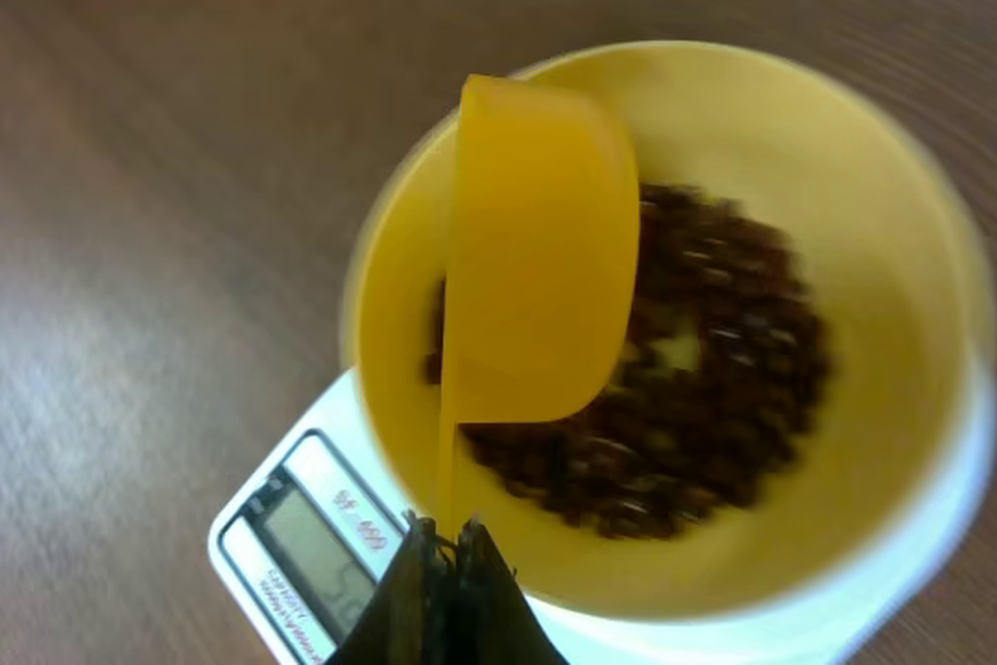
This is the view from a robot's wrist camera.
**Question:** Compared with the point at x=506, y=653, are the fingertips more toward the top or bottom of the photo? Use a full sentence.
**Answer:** The fingertips are closer to the top edge than the point at x=506, y=653.

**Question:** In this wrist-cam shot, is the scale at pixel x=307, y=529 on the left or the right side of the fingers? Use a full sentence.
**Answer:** To grasp the scale at pixel x=307, y=529, the jaws have to slide left.

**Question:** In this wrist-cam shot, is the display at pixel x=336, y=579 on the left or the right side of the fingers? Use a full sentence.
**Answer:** To grasp the display at pixel x=336, y=579, the jaws have to slide left.

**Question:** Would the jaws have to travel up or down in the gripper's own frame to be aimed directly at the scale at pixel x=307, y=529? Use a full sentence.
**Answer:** In gripper coordinates, pointing straight at the scale at pixel x=307, y=529 requires the gripper to move down.

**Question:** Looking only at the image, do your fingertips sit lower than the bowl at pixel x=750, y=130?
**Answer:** Yes.

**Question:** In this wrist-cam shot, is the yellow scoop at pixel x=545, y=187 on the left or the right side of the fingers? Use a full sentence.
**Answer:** To grasp the yellow scoop at pixel x=545, y=187, the jaws have to slide right.

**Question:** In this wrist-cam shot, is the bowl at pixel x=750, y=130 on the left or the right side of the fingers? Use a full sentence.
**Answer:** To grasp the bowl at pixel x=750, y=130, the jaws have to slide right.

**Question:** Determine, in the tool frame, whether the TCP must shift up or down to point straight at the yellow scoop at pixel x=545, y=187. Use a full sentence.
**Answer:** For pointing at the yellow scoop at pixel x=545, y=187, the required vertical shift in the gripper's frame is up.

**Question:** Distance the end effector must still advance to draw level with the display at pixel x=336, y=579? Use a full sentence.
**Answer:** For the fingertips to be even with the display at pixel x=336, y=579, the arm must advance 66 mm.

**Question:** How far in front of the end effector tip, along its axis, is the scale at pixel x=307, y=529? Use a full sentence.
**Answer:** Depth-wise, along the approach, the scale at pixel x=307, y=529 lies in front of the fingers by 77 mm.

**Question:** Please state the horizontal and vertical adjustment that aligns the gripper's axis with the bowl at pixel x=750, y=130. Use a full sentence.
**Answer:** The sideways and vertical offset from the gripper's axis to the bowl at pixel x=750, y=130 is 64 mm to the right and 57 mm up.

